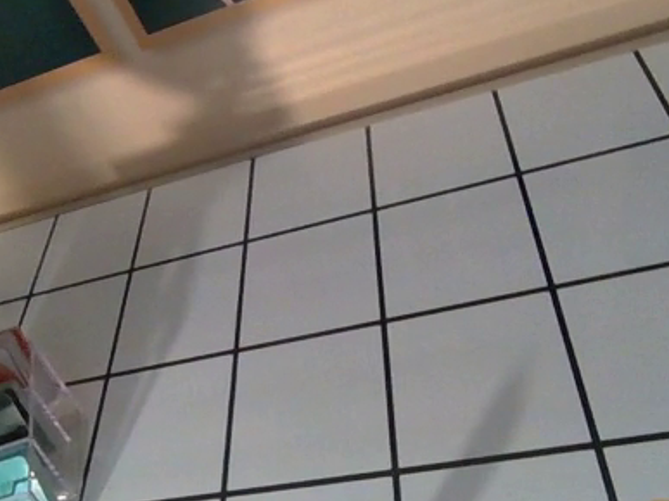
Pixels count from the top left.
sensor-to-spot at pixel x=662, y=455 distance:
32.4 centimeters
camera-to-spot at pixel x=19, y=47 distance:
54.7 centimeters
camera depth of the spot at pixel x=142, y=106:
58.9 centimeters
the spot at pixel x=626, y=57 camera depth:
51.8 centimeters
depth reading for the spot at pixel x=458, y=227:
45.8 centimeters
